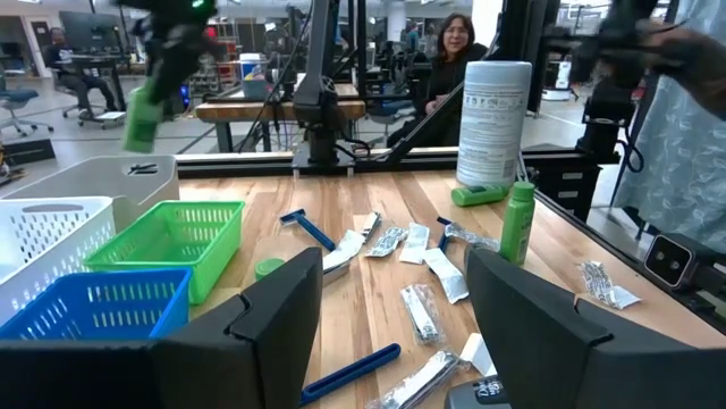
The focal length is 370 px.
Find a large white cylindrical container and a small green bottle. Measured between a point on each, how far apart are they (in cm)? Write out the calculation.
Large white cylindrical container: at (497, 78), depth: about 60.4 cm
Small green bottle: at (520, 208), depth: about 40.0 cm
Difference across the image: about 21.9 cm
Depth difference = 60.4 - 40.0 = 20.4 cm
Total distance = sqrt(difference across the image^2 + depth difference^2) = sqrt(21.9^2 + 20.4^2) = 29.9 cm
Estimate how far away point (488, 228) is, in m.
0.514
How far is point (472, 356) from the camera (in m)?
0.297
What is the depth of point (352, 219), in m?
0.550
